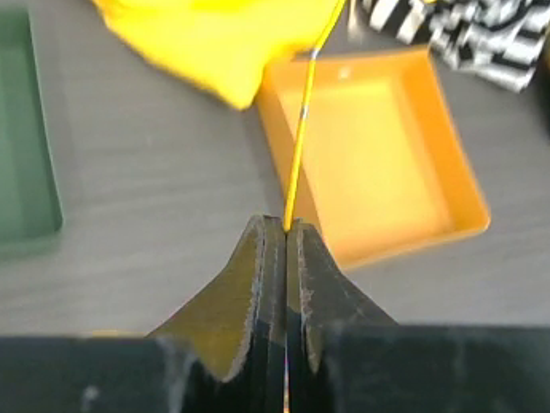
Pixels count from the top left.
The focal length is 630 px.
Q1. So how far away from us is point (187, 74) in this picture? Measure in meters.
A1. About 0.579 m.

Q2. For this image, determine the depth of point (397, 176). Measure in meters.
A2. It's roughly 0.659 m from the lens.

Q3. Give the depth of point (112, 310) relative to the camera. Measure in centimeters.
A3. Maybe 52.5 cm.

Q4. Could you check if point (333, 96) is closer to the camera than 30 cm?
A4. No.

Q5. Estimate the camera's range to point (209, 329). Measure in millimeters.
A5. I'd say 82 mm.

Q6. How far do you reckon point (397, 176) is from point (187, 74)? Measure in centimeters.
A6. About 24.4 cm apart.

